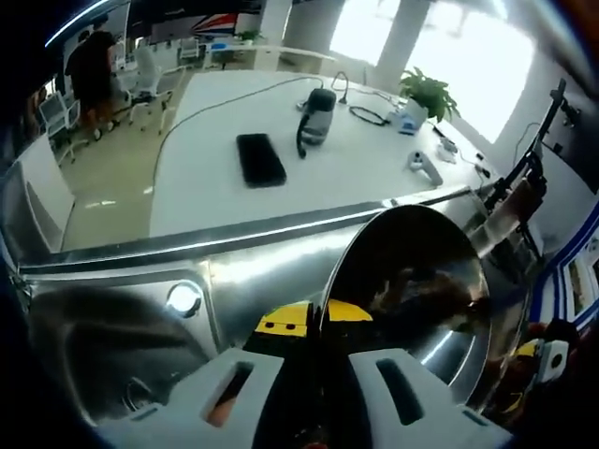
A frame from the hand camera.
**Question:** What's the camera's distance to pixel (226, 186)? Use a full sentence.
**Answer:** In camera coordinates, pixel (226, 186) has a depth of 32.0 cm.

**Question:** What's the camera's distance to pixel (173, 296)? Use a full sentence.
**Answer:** In camera coordinates, pixel (173, 296) has a depth of 16.0 cm.

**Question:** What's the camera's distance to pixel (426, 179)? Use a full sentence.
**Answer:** In camera coordinates, pixel (426, 179) has a depth of 51.7 cm.

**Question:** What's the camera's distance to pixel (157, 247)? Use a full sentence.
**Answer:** In camera coordinates, pixel (157, 247) has a depth of 17.4 cm.

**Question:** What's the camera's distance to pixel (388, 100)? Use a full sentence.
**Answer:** In camera coordinates, pixel (388, 100) has a depth of 114.0 cm.

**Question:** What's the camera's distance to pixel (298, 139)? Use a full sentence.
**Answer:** In camera coordinates, pixel (298, 139) has a depth of 43.1 cm.

